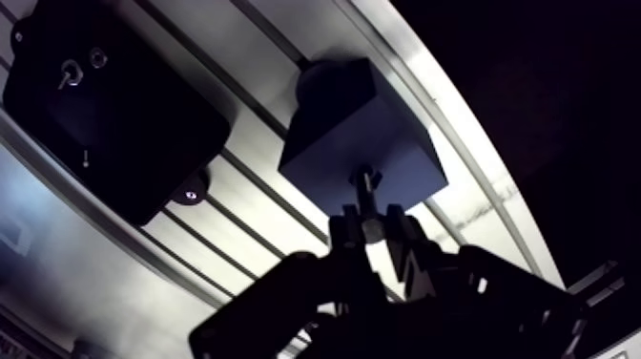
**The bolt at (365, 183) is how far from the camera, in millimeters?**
I'd say 196 millimeters.

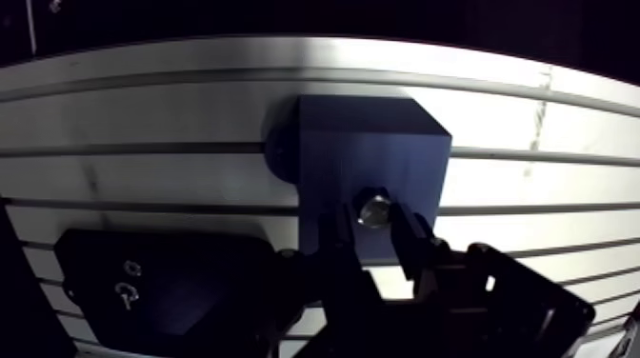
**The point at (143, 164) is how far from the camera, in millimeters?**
I'd say 248 millimeters.

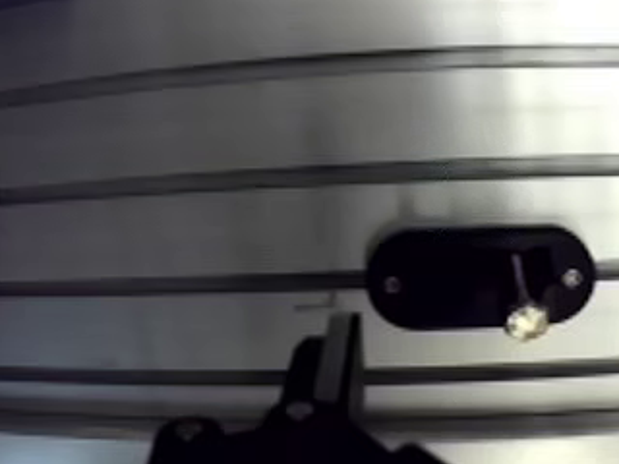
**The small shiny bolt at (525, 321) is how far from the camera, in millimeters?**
I'd say 284 millimeters.

